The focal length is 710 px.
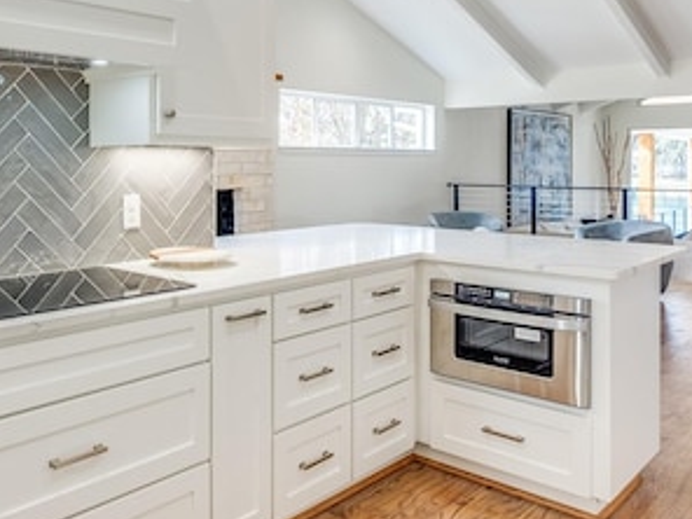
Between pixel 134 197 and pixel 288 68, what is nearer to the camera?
pixel 134 197

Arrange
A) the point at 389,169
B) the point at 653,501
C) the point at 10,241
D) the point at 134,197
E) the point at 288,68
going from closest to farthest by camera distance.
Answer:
the point at 10,241, the point at 134,197, the point at 653,501, the point at 288,68, the point at 389,169

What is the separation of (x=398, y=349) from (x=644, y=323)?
928 millimetres

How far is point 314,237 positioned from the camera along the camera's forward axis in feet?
11.6

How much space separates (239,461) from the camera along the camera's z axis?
228cm

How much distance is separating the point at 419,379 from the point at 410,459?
0.35m

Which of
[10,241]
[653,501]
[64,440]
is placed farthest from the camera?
[653,501]

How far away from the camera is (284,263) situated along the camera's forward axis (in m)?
2.66

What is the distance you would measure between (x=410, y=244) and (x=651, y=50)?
5.60 meters

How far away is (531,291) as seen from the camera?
277cm

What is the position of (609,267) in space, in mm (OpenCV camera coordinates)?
(886, 11, 2702)

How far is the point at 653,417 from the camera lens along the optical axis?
320cm

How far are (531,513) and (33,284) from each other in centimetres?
196

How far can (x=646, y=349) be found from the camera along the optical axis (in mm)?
3049

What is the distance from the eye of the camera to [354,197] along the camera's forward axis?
7.72 meters

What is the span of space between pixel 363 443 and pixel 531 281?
86cm

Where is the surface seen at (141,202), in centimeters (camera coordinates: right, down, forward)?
(-77, -21, 258)

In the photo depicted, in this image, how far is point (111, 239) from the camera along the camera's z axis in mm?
2485

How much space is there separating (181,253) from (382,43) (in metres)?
6.08

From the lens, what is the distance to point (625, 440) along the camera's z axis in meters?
2.89

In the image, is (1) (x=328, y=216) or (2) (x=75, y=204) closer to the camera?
(2) (x=75, y=204)

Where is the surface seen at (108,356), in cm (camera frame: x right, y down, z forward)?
(-62, 25, 183)

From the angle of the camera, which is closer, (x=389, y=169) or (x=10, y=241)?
(x=10, y=241)
